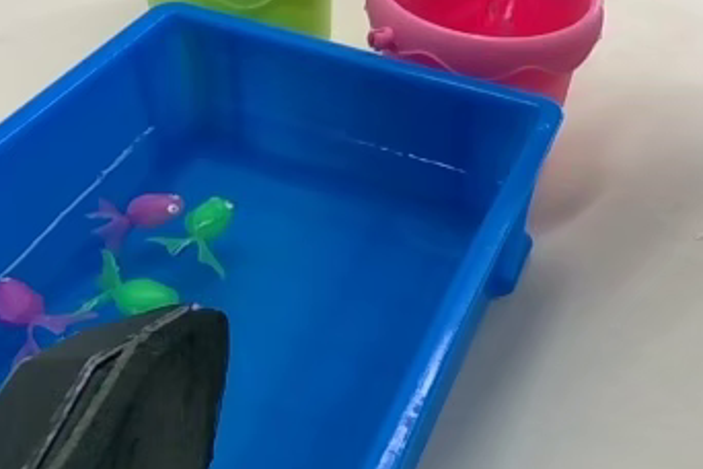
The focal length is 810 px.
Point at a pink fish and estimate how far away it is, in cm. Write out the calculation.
Location: (151, 208)
Edge pixels: (95, 234), (162, 193)
Span in pixels = sqrt((162 - 95)**2 + (234 - 193)**2) = 79 px
Physical span ~ 3.2 cm
Depth = focal length * physical span / span in pixels = 810 * 3.2 / 79 = 32.8 cm
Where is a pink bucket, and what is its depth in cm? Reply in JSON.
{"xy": [432, 1], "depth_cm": 41.6}
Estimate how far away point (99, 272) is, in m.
0.330
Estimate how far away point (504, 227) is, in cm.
27.8
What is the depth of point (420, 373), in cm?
23.3
